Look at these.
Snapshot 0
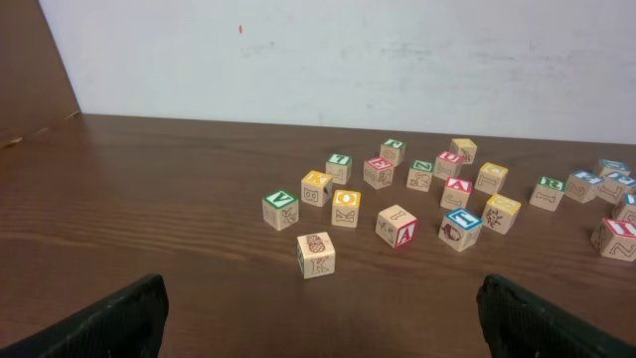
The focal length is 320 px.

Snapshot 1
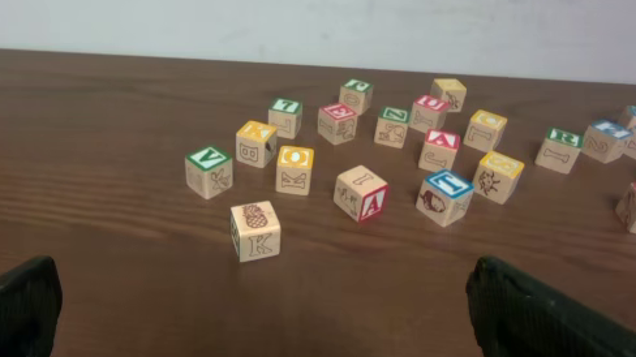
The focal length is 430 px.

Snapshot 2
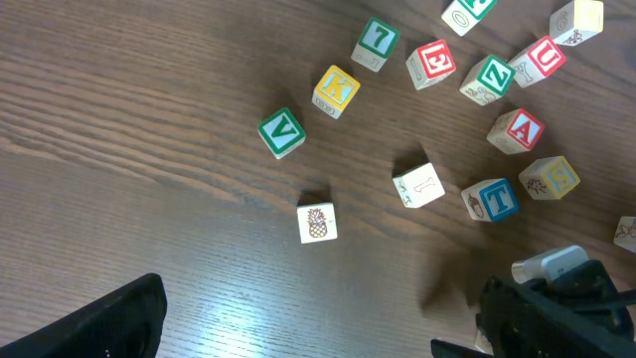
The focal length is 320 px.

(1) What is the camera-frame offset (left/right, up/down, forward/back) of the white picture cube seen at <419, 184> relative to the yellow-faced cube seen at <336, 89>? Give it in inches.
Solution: 2.8 in to the right, 3.2 in down, 0.1 in forward
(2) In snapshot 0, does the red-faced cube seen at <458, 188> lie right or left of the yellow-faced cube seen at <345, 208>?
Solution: Right
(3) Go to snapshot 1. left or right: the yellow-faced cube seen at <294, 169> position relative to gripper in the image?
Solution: Right
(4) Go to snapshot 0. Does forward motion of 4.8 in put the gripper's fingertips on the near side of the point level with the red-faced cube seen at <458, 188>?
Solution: Yes
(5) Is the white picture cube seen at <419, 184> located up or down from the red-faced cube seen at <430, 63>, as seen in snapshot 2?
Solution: Down
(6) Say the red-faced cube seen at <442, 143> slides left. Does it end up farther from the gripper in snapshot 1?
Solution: No
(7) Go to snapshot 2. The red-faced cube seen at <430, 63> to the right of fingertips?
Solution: Yes
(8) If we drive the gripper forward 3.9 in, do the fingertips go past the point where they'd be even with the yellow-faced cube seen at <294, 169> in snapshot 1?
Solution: No
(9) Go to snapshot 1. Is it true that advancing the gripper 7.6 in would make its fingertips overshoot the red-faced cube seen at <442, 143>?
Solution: No
